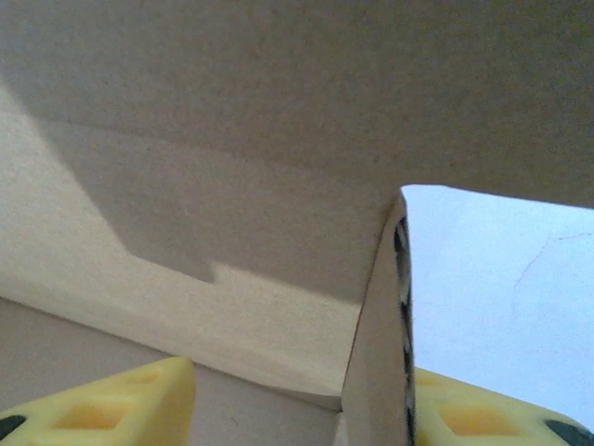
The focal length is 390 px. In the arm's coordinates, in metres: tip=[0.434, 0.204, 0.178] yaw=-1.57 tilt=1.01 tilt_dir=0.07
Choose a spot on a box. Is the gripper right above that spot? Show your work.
Box: at (183, 175)
Going straight down, the gripper lands at: (307, 432)
Gap right in the image ≈ -0.019 m
Gap up in the image ≈ 0.038 m
Image right, in the arm's axes = (cos(yaw), sin(yaw)) = (cos(-1.57), sin(-1.57)) = (0.001, -1.000)
Image up, in the arm's axes = (-sin(yaw), cos(yaw)) = (1.000, 0.001)
Move = gap right · image right + gap up · image up = -0.019 · (0.001, -1.000) + 0.038 · (1.000, 0.001) = (0.038, 0.019) m
New position = tip + move = (0.434, 0.204) + (0.038, 0.019) = (0.472, 0.223) m
Distance to move = √(0.038² + 0.019²) = 0.042 m
Lined up (within 0.02 m)? 0.042 ≥ 0.02, so no
